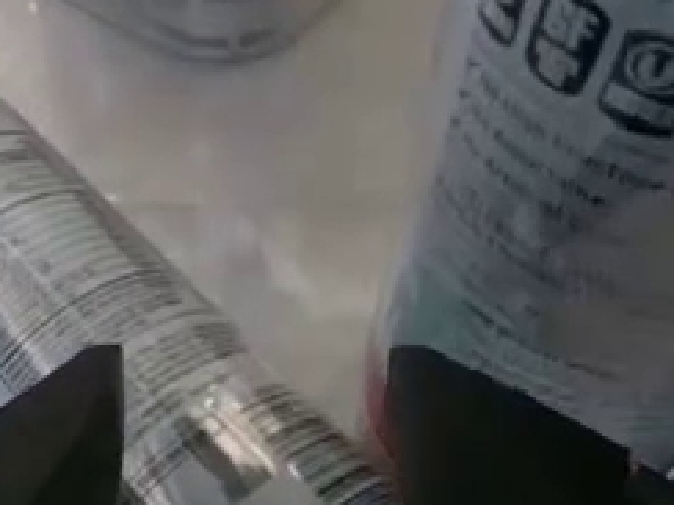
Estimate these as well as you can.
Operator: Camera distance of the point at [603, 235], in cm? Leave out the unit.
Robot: 9.8
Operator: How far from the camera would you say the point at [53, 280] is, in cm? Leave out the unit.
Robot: 15.8
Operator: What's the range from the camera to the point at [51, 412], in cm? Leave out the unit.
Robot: 8.1
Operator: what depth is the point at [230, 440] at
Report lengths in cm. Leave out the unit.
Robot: 14.2
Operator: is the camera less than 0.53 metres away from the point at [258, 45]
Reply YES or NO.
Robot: YES
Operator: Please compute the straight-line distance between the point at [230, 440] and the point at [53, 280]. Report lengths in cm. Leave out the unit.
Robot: 4.5
